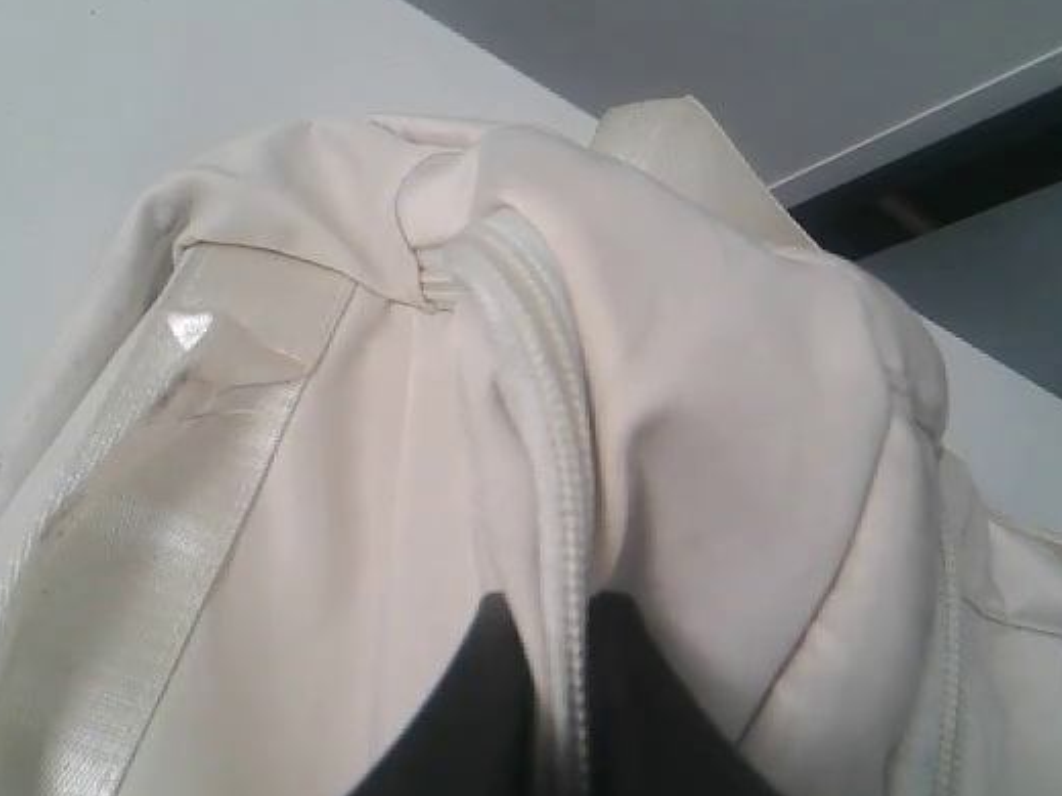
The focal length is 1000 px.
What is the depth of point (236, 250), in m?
0.253
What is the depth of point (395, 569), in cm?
24.0
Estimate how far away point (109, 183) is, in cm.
26.3
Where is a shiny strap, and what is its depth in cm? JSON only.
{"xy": [25, 741], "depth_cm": 19.8}
